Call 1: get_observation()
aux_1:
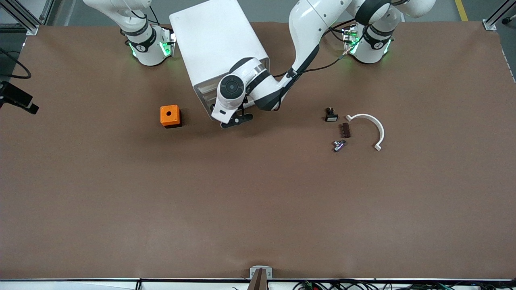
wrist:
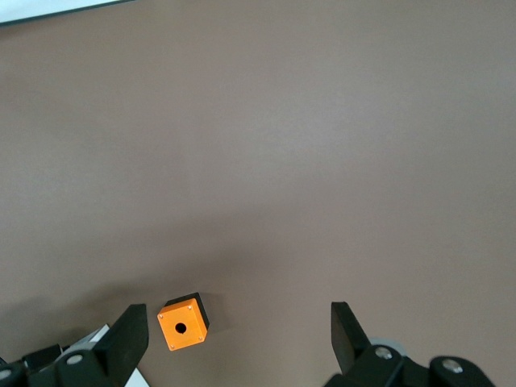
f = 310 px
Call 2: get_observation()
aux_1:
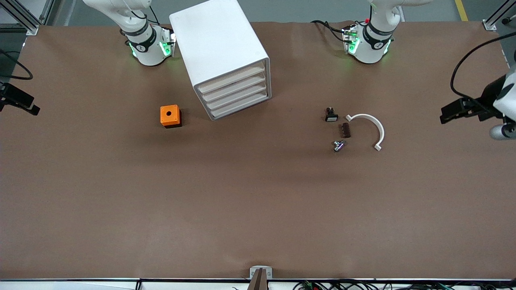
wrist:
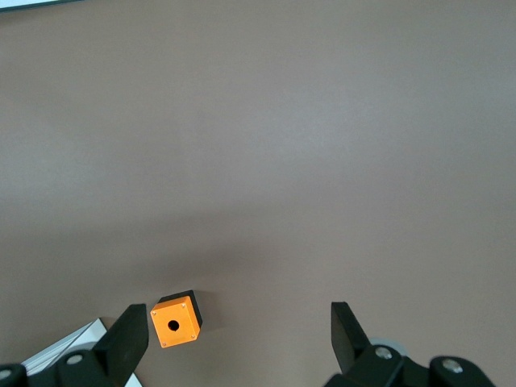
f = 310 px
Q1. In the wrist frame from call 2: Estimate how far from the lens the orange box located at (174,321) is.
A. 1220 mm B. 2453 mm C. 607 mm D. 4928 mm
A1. C

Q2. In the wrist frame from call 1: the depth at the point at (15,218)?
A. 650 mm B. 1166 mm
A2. A

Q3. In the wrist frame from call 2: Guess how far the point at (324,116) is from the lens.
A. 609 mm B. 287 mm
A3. A

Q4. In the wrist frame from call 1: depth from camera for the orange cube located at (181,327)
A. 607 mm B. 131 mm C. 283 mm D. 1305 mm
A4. A

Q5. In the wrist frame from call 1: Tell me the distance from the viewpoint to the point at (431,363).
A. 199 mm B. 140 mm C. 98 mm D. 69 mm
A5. C

